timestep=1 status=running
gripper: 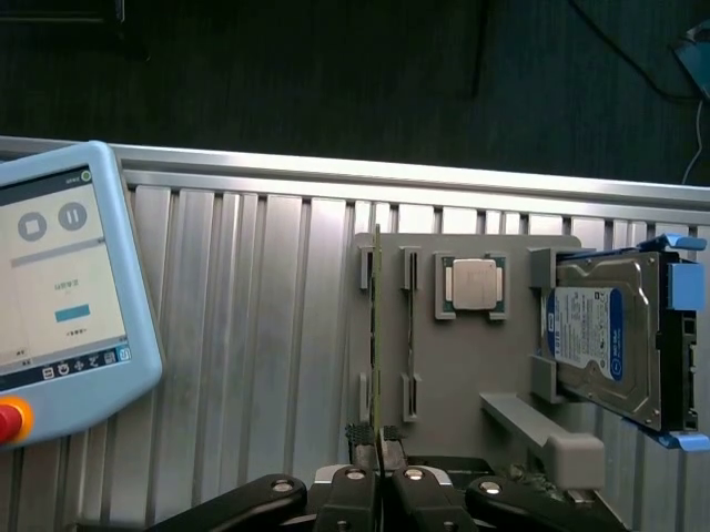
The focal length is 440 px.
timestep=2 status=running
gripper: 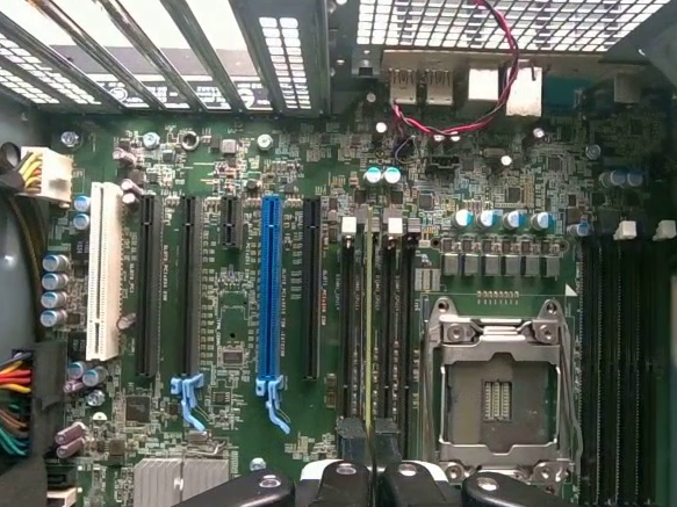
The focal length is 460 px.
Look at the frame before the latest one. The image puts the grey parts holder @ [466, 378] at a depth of 382 mm.
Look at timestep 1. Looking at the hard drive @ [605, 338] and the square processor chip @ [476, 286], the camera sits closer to the hard drive.
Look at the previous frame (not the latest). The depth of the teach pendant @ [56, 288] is 354 mm.
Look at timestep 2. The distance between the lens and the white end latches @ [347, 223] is 217 mm.
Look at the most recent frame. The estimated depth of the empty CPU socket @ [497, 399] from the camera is 231 mm.
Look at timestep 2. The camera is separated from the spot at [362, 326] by 230 mm.
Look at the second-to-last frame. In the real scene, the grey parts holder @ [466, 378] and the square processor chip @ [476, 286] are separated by 82 mm, point to point.
